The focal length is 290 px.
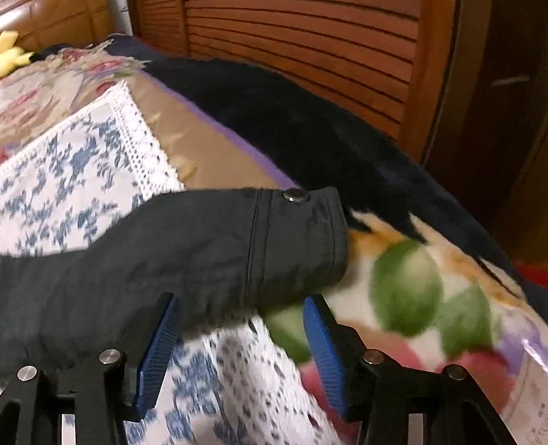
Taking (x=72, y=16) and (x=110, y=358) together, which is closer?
(x=110, y=358)

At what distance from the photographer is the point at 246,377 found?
13.5 cm

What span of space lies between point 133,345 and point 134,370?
0.011 m

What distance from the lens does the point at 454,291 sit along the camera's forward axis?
0.478ft

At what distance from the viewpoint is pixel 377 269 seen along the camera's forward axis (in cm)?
16.1

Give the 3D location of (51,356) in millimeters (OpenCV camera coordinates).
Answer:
(-127, 77, 133)

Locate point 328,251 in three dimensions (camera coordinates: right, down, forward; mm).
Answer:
(27, 14, 152)

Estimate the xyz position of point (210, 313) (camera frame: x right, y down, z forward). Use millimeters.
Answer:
(-31, 45, 147)

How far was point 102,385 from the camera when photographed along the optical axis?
0.060m

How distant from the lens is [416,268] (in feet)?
0.514

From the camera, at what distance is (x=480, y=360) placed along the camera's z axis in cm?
12.0

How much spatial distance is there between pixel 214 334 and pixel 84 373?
0.090 metres

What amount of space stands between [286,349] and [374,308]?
49 millimetres

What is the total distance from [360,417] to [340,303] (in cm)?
8.5

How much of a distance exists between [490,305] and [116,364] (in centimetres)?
17.6

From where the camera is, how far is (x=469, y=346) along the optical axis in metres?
0.126

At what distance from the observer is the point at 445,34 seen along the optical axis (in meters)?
0.197

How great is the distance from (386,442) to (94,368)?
2.90 inches

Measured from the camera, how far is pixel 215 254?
153mm

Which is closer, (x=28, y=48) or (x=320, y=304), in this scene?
(x=320, y=304)

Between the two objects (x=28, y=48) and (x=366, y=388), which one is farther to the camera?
(x=28, y=48)

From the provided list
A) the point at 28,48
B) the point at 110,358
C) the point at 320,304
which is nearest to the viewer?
the point at 110,358

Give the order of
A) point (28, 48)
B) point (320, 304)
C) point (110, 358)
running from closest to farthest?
point (110, 358), point (320, 304), point (28, 48)
